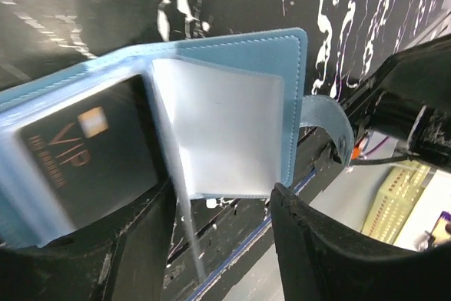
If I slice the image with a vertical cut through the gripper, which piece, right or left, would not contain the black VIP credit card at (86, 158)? Right
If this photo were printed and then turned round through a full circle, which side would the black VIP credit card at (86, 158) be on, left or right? Left
